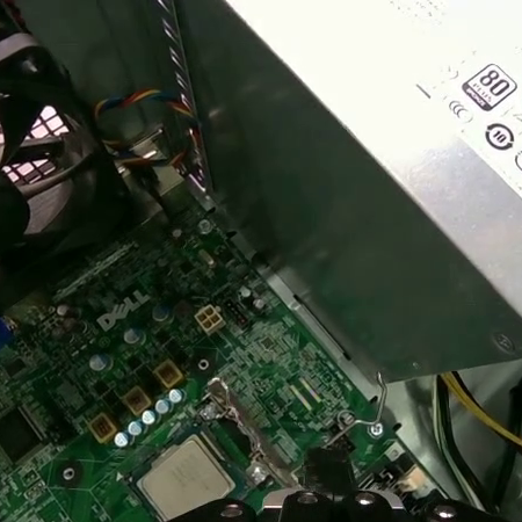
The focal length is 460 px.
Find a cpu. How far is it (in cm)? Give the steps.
Location: (186, 475)
Edges: (148, 500), (217, 460)
Size in pixels = sqrt((217 - 148)^2 + (500 - 460)^2) = 80 px
Real size: about 3.4 cm
Depth = focal length * real size / size in pixels = 460 * 3.4 / 80 = 19.6 cm
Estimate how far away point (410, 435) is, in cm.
23.0
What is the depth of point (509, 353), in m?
0.105
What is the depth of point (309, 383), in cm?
22.4
